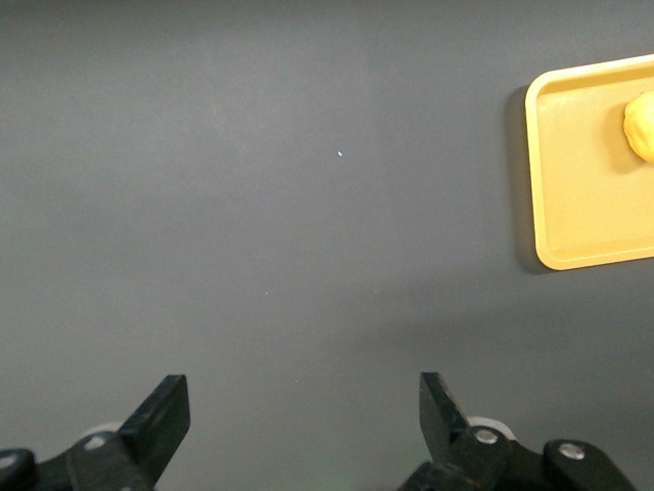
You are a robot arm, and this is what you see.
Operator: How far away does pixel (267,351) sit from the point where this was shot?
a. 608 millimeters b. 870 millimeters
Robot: a
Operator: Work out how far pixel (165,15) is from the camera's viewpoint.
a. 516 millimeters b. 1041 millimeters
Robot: a
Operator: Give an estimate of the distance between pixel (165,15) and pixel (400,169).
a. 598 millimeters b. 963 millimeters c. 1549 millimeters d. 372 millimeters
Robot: d
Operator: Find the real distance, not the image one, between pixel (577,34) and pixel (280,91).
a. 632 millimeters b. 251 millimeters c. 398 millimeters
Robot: c
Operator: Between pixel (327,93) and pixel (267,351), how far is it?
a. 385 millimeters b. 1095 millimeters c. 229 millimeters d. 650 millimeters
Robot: a
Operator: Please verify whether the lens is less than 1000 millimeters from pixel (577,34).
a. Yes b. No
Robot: a
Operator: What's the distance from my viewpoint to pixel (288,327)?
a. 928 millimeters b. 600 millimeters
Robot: b
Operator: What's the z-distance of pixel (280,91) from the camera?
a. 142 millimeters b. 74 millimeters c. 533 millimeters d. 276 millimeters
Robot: c
